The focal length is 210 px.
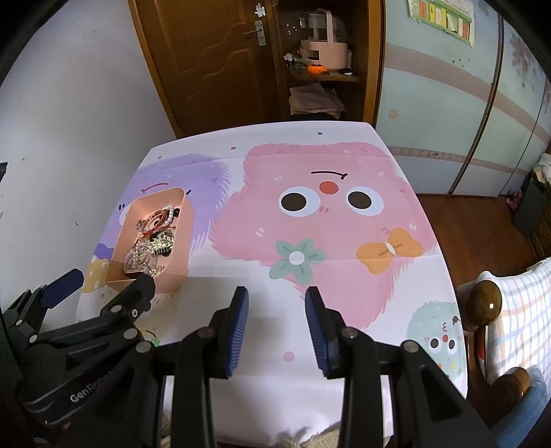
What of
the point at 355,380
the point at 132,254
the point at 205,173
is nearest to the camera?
the point at 355,380

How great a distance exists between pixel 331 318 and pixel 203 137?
22.91 inches

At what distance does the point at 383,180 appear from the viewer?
35.4cm

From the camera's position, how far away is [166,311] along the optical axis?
0.26m

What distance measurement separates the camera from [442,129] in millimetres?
737

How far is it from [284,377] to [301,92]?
4.491ft

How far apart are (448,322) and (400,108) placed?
92.0 centimetres

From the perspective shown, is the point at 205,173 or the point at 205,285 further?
the point at 205,173

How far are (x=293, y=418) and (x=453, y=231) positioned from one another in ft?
4.66

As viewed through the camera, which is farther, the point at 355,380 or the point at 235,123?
the point at 235,123

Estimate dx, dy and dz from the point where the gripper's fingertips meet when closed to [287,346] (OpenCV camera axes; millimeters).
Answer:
(11, 88, 91)

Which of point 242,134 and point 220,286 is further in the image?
point 242,134

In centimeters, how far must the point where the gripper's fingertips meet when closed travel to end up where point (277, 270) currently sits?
14.8

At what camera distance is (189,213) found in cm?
32.7

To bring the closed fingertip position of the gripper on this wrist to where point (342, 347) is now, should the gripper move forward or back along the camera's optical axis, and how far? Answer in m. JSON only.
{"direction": "back", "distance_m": 0.059}

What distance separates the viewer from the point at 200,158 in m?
0.46

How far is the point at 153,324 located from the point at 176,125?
5.313ft

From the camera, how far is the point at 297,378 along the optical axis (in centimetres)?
19.7

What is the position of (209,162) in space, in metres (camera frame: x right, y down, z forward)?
(-0.152, -0.171, 0.441)

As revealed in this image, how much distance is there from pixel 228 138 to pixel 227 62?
3.418 feet

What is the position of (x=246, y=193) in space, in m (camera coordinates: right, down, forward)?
(-0.052, -0.078, 0.365)

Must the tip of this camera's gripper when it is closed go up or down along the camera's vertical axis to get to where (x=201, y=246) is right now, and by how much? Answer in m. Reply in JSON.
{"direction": "up", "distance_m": 0.023}

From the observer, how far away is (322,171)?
379 mm

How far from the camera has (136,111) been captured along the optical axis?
2.979 feet

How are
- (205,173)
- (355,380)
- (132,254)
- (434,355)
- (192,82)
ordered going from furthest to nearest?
(192,82) > (205,173) > (132,254) > (434,355) > (355,380)

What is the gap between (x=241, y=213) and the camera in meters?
0.34

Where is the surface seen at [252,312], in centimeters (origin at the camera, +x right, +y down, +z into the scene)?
(-2.9, 9.2, 24.8)
